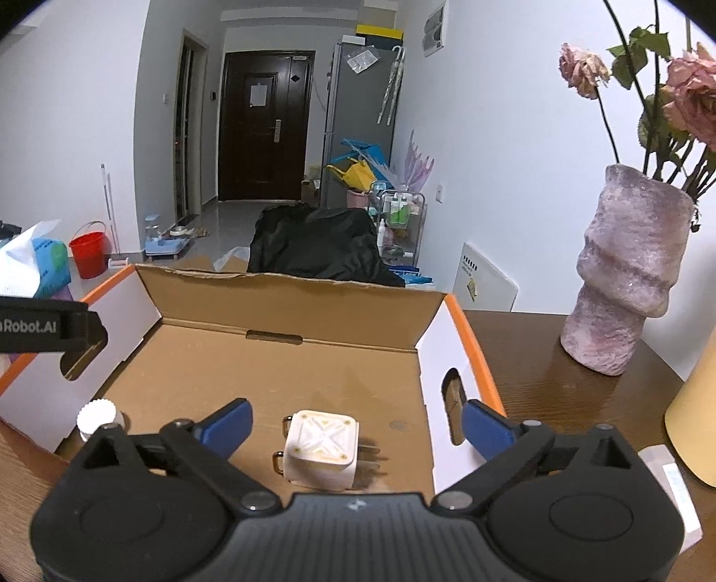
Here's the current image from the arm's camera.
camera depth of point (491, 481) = 58 millimeters
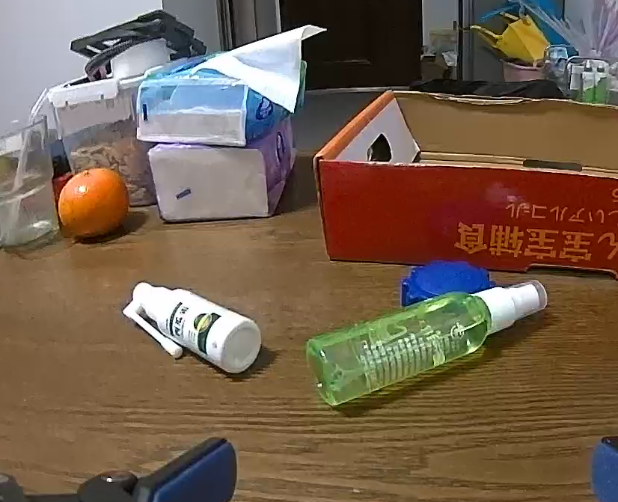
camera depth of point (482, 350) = 276 millimeters
